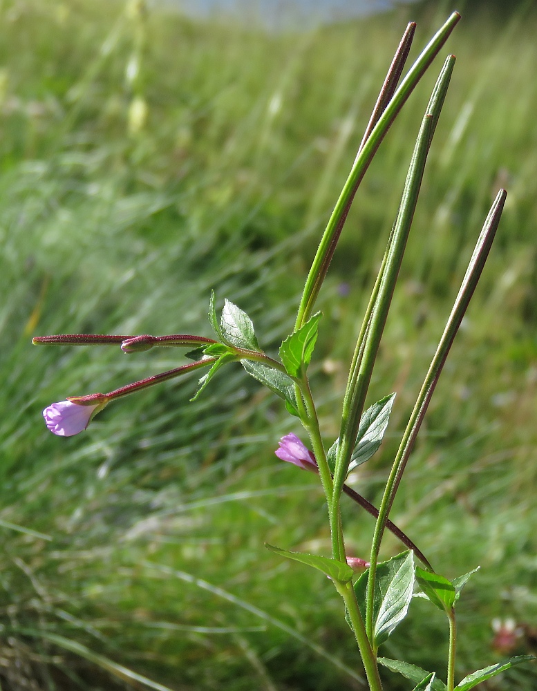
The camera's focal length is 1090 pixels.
(1) how far away is the green leaf seen at (389, 593) from the camera in this shot
[inches] Return JSON.
Solution: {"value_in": 6.6}
(2) From the camera, how far is point (83, 405)? [inches] Return JSON.
Solution: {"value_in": 6.1}
(3) Camera-to-flower bud seen at (73, 414) range? [inches] Return JSON.
Solution: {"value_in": 6.1}
(4) How far away from the viewer does point (66, 418) sit? [inches] Return JSON.
Solution: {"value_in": 6.1}
(5) Is distance camera to point (222, 349) smaller than 3 inches? Return JSON.
Solution: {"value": false}
(6) Report the depth value at point (390, 585). [inches] Return JSON.
Solution: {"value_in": 6.6}
